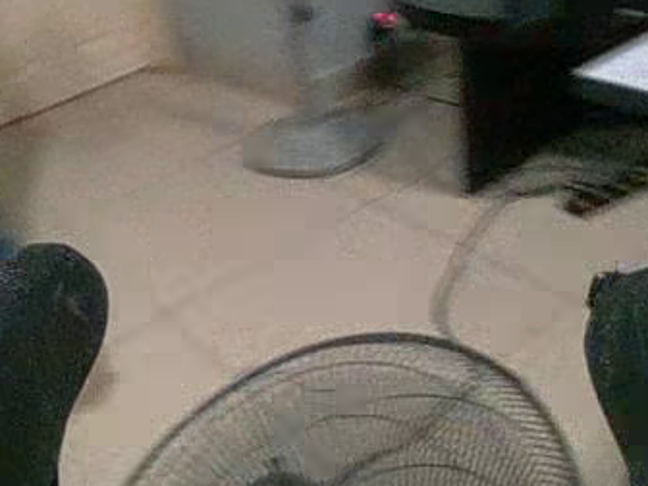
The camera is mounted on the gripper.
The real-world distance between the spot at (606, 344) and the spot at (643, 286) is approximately 0.01 m.
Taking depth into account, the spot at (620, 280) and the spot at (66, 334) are 0.07 m apart.
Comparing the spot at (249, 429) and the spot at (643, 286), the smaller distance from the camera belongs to the spot at (643, 286).
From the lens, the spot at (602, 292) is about 0.10 m away.
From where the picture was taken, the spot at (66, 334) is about 0.09 m away.
